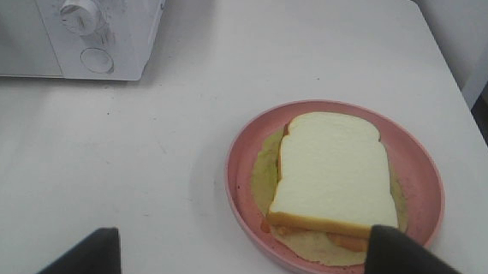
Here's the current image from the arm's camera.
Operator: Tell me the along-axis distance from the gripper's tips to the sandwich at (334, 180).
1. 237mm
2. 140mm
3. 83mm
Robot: 1
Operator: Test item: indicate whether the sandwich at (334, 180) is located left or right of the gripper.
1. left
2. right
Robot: 2
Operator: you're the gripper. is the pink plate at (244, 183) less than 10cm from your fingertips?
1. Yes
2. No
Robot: 2
